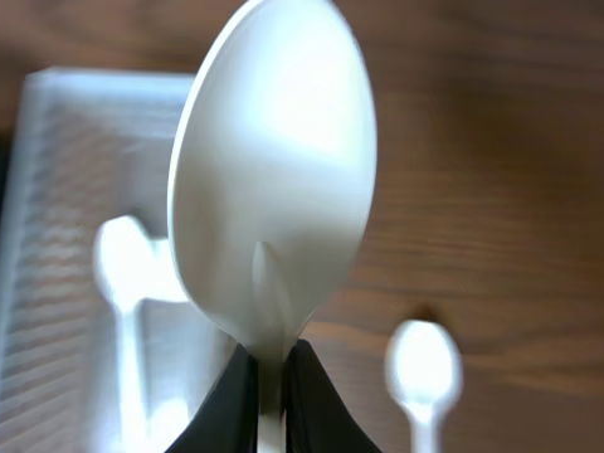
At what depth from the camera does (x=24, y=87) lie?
1.072 ft

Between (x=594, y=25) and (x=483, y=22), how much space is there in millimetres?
69

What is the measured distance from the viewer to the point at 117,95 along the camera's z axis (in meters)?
0.318

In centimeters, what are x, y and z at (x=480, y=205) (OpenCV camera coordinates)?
(12.0, -1.4, 29.0)

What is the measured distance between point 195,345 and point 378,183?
0.178 m

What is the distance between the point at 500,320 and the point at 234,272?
0.251 meters

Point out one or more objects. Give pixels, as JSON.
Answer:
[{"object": "long white plastic spoon", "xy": [273, 164]}]

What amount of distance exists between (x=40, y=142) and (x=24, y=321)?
148 millimetres

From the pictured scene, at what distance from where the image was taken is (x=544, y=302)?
282 millimetres

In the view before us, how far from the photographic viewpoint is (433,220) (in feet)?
0.956

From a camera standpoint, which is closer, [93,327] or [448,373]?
[448,373]

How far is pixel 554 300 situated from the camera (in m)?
0.281

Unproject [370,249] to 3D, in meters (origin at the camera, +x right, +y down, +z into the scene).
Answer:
(0.047, 0.016, 0.293)

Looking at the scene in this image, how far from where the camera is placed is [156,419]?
0.296m

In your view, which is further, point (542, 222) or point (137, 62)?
point (137, 62)

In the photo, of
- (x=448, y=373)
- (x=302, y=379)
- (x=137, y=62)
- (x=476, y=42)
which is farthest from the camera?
(x=137, y=62)

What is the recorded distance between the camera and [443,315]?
0.286 metres

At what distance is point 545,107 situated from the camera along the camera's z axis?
291 mm
